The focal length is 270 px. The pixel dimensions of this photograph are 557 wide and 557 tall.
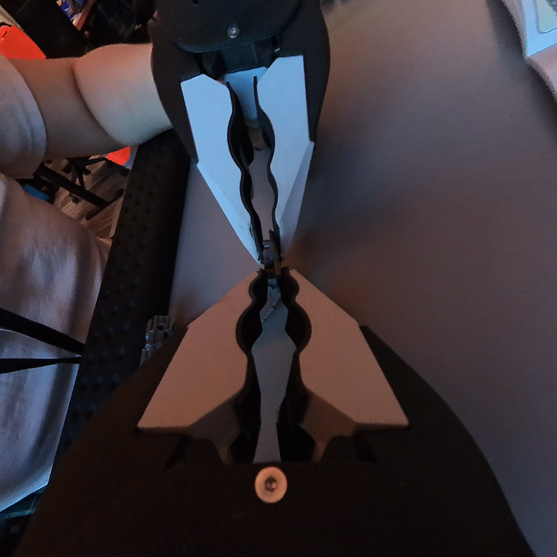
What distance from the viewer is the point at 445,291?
0.13 m

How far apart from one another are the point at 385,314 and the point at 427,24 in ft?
0.68

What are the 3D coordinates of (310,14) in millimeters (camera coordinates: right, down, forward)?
(16, -128, 143)

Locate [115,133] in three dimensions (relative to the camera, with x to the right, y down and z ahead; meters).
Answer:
(-0.200, -0.176, 0.346)

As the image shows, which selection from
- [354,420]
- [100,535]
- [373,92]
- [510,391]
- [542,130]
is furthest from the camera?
[373,92]

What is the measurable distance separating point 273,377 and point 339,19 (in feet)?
1.03

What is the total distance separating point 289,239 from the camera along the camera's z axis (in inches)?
6.18

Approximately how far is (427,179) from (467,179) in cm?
1.9

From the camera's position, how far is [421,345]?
0.12 m

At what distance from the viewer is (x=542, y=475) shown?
0.09 metres

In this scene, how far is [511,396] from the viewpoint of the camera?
10.3 cm

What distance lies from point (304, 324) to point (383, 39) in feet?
0.80

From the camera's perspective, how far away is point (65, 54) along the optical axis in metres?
1.87

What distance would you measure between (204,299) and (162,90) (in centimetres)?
13.7

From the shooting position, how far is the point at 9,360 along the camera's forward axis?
23.3cm

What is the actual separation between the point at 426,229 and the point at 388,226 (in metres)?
0.02

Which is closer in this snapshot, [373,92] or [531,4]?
[531,4]

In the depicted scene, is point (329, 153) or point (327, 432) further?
point (329, 153)

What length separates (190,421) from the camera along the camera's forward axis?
0.06 m

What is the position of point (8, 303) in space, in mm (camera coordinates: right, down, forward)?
(-255, 25, 253)

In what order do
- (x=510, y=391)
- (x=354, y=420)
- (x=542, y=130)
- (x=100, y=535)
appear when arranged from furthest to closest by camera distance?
(x=542, y=130)
(x=510, y=391)
(x=354, y=420)
(x=100, y=535)

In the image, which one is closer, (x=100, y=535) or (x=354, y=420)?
(x=100, y=535)

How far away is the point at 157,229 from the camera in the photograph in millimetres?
268
